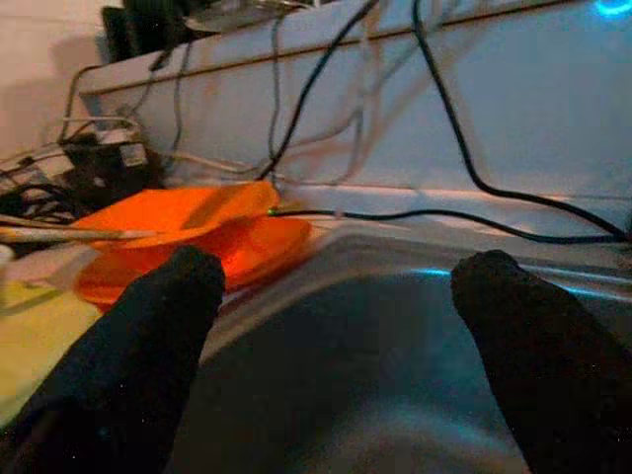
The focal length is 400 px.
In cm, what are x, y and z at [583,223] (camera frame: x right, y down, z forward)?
(22.4, -0.8, 33.0)

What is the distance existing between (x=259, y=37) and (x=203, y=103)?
0.486 ft

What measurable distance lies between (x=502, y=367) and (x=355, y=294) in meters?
0.265

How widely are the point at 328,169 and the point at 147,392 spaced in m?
0.435

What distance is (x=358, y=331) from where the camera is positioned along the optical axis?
344 mm

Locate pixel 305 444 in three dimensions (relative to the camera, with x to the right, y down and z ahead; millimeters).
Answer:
(-8, 174, 324)

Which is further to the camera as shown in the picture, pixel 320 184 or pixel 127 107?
pixel 127 107

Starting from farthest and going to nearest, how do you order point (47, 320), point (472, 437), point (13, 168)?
1. point (13, 168)
2. point (472, 437)
3. point (47, 320)

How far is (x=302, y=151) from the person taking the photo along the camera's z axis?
48.4 cm

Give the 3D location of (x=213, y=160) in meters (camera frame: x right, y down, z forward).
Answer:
(-0.154, -0.109, 0.597)

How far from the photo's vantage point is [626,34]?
28.1 cm

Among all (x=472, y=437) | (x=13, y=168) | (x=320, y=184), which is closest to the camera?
(x=472, y=437)

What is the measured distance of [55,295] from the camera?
330 millimetres

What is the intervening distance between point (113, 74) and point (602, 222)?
0.736m

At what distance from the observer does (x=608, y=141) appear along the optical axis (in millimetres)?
311

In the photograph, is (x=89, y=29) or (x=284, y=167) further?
(x=89, y=29)

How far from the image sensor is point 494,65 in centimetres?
33.0

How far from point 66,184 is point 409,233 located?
21.86 inches

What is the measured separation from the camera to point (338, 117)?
438mm

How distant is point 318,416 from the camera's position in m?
0.332

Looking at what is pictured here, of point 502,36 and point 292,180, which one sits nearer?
point 502,36

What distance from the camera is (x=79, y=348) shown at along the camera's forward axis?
0.205 feet

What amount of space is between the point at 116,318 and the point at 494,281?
3.03 inches
